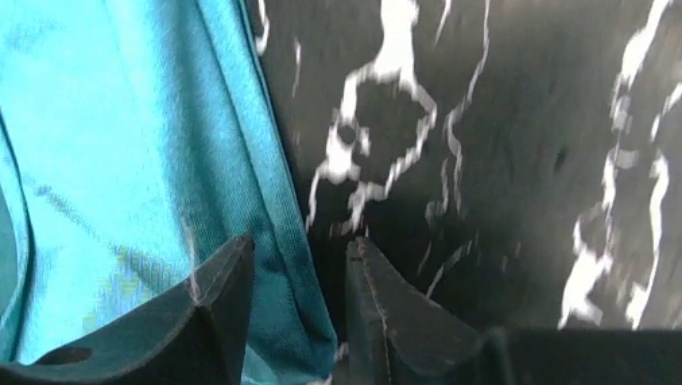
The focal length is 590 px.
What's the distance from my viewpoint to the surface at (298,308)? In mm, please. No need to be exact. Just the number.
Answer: 159
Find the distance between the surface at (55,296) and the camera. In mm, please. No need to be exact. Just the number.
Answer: 185
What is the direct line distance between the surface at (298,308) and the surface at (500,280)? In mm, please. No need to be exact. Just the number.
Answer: 54
